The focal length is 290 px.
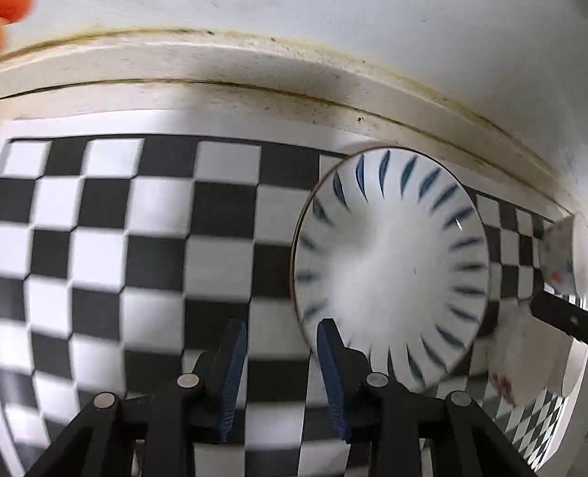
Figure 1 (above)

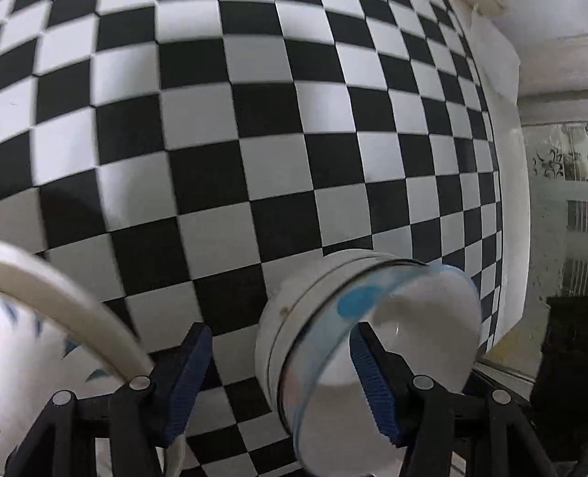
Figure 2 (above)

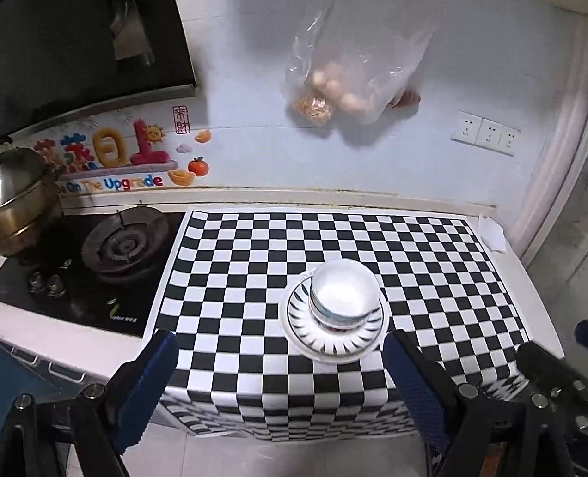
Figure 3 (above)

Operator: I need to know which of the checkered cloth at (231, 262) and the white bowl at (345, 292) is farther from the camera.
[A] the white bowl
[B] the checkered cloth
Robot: [B]
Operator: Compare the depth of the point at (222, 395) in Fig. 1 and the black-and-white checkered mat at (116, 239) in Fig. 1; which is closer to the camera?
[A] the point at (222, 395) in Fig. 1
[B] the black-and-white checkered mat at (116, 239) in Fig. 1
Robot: [A]
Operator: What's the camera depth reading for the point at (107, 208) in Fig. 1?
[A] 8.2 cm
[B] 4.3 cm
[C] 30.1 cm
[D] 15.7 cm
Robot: [D]
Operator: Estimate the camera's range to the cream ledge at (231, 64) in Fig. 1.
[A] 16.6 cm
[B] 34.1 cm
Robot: [A]
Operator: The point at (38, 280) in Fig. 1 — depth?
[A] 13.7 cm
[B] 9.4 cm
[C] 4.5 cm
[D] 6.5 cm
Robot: [A]
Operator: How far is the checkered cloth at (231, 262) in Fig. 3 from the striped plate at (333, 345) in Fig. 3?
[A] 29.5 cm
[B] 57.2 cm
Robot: [A]
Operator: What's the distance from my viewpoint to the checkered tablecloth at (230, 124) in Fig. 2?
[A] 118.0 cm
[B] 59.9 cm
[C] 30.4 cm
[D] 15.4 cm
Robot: [D]
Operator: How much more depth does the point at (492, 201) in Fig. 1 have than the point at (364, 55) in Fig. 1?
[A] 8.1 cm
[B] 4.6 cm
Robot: [A]
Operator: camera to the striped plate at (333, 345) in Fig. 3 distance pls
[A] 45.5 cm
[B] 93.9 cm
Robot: [A]
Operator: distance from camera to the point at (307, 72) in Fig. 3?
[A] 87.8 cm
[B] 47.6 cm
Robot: [B]
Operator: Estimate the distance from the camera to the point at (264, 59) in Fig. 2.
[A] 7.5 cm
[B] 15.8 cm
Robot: [B]
